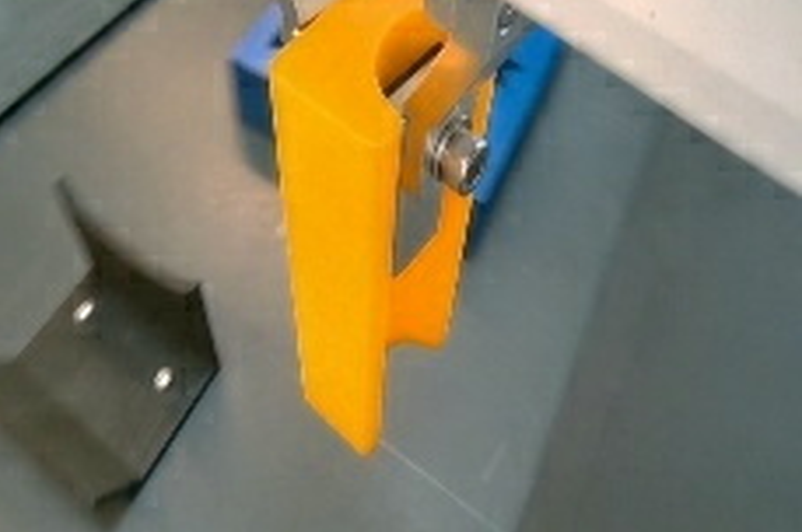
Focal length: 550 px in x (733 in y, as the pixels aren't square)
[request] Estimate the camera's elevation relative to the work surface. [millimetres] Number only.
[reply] 334
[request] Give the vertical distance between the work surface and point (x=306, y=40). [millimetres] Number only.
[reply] 262
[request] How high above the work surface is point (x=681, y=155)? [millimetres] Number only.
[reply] 28
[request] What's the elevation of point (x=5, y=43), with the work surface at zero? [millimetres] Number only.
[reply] 29
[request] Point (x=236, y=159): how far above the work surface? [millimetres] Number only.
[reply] 0
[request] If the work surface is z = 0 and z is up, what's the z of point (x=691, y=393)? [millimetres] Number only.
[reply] 68
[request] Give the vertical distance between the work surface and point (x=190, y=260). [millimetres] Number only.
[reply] 0
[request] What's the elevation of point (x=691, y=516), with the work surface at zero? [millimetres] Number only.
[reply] 79
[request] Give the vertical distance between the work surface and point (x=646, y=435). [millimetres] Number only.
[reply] 55
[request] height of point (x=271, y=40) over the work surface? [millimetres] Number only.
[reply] 48
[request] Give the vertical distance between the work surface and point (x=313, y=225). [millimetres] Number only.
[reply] 234
